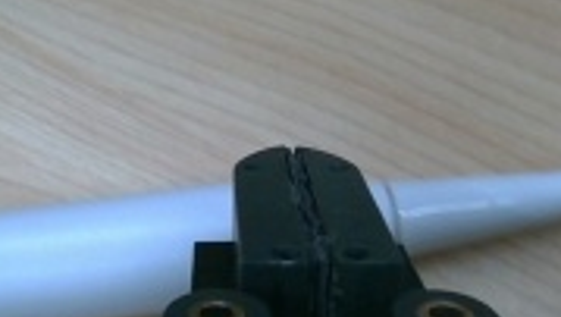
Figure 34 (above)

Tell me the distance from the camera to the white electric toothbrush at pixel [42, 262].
0.130 metres
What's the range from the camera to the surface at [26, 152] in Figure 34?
0.161 metres
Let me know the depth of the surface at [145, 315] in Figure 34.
0.143 metres
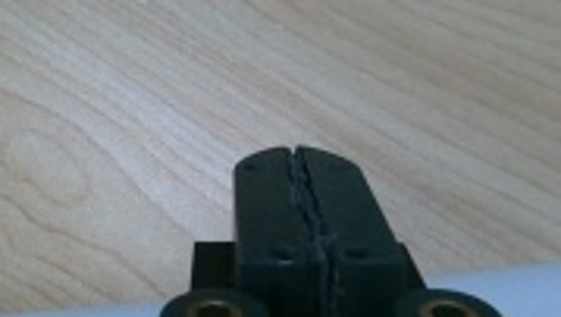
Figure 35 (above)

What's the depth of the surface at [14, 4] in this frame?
0.166 metres
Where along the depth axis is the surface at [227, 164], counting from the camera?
0.143 metres
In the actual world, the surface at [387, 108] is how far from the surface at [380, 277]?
0.072 metres
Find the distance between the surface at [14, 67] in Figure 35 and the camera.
0.158 metres
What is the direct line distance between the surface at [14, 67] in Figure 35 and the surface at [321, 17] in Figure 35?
0.073 metres
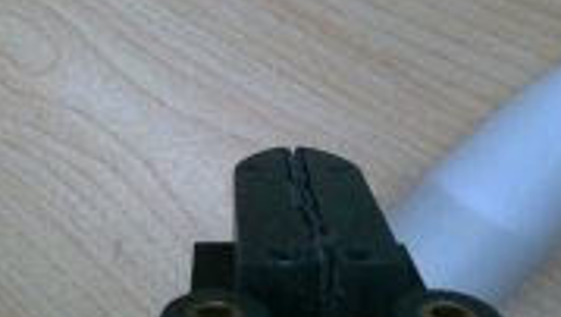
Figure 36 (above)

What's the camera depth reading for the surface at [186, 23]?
0.158 metres
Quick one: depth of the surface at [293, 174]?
0.100 metres
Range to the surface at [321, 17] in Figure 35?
0.157 metres
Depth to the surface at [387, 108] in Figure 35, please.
0.146 metres
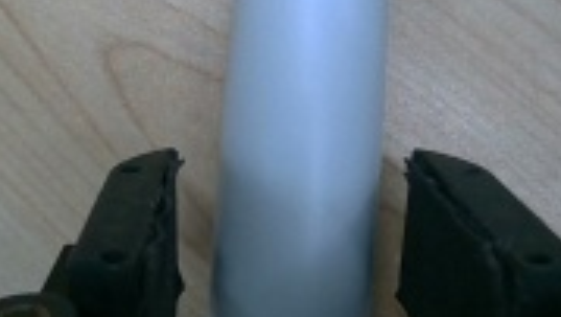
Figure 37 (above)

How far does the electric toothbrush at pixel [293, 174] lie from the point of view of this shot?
0.085 metres
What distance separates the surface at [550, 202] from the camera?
0.120 metres
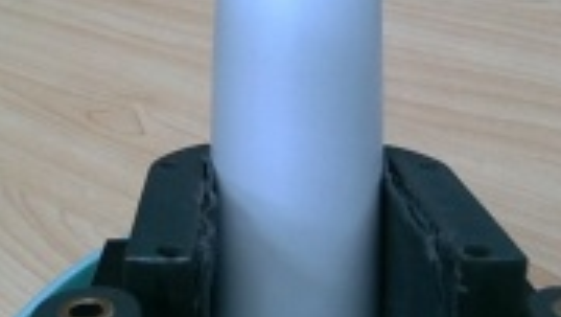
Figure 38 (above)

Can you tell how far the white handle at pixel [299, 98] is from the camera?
0.090 metres
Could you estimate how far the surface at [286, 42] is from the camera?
0.090 metres
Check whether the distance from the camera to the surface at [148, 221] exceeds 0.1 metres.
no
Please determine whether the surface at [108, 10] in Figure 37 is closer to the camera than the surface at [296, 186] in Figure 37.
no
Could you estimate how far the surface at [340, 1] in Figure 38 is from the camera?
0.091 metres
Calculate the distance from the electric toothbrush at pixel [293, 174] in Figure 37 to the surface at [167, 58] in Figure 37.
0.044 metres
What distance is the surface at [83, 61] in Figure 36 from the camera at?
0.156 metres
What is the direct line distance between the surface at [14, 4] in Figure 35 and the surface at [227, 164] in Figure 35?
0.072 metres
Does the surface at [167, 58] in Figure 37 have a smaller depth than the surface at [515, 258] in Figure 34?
yes
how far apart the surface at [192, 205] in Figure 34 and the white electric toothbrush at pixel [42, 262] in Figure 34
0.031 metres
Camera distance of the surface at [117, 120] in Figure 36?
0.149 metres
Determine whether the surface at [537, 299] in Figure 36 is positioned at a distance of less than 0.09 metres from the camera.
no
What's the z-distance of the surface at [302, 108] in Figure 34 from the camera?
0.166 metres
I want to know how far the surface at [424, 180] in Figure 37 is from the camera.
0.090 metres
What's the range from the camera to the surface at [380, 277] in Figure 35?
0.079 metres
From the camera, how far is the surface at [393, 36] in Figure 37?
0.119 metres
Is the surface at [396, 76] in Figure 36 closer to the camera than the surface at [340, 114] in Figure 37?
no
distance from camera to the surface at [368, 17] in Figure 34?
0.177 metres
